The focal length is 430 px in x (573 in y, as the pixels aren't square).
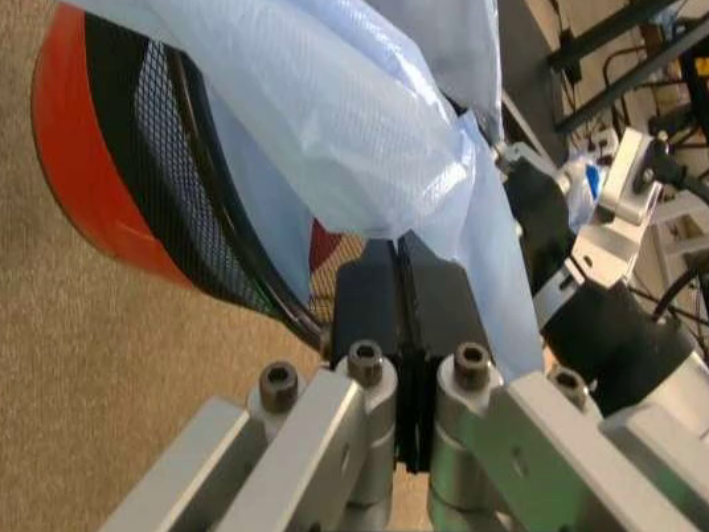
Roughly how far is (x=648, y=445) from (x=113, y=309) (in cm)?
44.0

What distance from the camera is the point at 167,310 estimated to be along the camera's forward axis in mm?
447

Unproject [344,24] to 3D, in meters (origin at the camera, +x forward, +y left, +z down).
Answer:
(0.110, 0.002, -0.047)

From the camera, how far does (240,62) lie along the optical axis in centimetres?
9.9

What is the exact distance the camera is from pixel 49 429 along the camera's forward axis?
358 millimetres

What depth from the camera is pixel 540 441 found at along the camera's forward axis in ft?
0.22

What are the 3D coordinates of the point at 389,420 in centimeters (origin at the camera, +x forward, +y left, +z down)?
(8.9, -0.7, 2.4)

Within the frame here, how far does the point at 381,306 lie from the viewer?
10.7cm

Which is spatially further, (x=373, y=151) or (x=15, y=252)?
(x=15, y=252)

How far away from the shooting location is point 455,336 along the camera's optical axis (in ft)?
0.32

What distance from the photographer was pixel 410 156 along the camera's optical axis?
12.0cm

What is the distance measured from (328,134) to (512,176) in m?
0.17

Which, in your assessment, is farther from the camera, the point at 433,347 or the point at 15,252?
the point at 15,252

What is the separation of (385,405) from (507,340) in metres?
0.10

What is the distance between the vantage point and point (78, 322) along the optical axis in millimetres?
388

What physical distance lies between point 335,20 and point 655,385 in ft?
0.65

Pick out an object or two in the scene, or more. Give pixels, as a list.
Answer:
- trash bin (155, 181)
